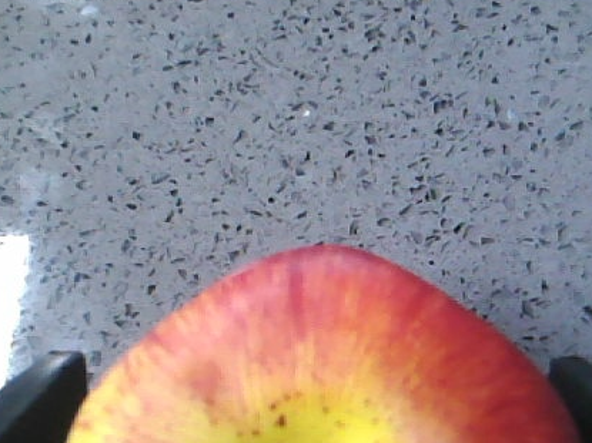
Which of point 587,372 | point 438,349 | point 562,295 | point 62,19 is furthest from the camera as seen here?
point 62,19

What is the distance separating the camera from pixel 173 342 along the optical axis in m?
0.087

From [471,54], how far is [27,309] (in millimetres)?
112

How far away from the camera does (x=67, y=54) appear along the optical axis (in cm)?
16.9

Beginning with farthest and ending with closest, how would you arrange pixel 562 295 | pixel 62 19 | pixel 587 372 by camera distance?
pixel 62 19 → pixel 562 295 → pixel 587 372

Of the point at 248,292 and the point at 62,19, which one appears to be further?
the point at 62,19

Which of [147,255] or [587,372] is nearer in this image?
[587,372]

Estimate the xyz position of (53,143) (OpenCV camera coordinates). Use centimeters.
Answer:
(-5.4, -1.8, 16.1)

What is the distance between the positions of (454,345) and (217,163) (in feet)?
0.283

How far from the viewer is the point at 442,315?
0.085 meters

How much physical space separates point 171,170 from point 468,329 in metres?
0.090

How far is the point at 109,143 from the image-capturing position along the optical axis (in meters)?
0.160

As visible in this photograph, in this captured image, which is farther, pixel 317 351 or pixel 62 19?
pixel 62 19

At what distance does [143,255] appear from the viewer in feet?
0.492

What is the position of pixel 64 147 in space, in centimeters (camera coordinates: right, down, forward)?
(-5.2, -1.7, 16.0)

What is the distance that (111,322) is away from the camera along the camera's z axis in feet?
0.479

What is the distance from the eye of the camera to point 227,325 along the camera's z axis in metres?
0.086

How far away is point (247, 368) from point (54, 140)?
0.099 meters

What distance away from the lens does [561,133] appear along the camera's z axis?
154 mm

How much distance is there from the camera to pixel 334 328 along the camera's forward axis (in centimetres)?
8.4

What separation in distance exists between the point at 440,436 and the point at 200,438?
27mm

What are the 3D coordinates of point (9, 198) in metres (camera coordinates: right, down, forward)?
(-0.063, -0.005, 0.157)

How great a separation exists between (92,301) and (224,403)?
7.4 centimetres
